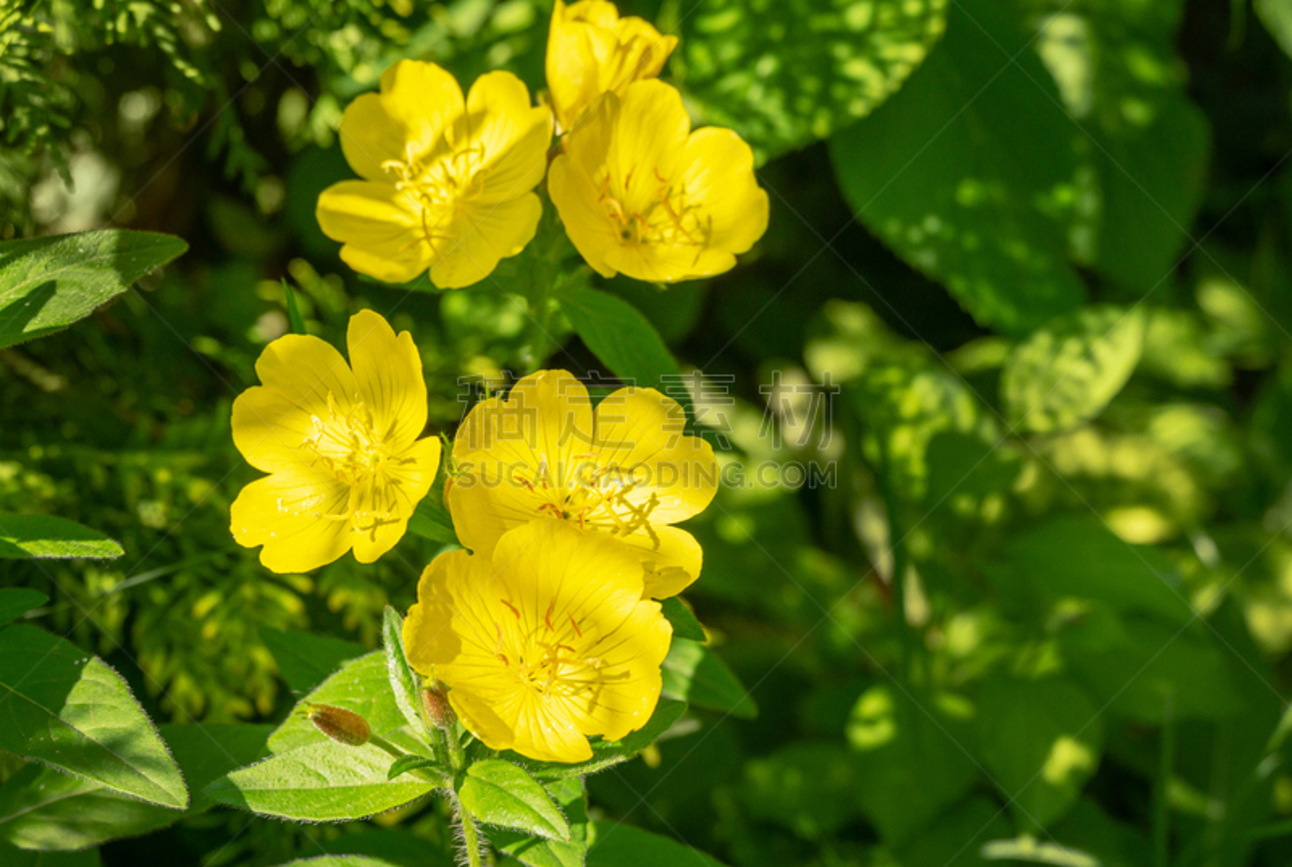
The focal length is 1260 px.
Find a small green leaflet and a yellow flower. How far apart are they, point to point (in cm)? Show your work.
Small green leaflet: at (318, 785), depth ≈ 22.6 cm
Yellow flower: at (540, 641), depth ≈ 23.8 cm
Difference across the image ≈ 4.6 cm
Depth difference = 23.8 − 22.6 = 1.2 cm
Straight-line distance = √(difference across the image² + depth difference²) = √(4.6² + 1.2²) = 4.8 cm
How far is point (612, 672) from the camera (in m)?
0.234
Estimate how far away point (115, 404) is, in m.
0.349
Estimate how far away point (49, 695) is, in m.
0.224
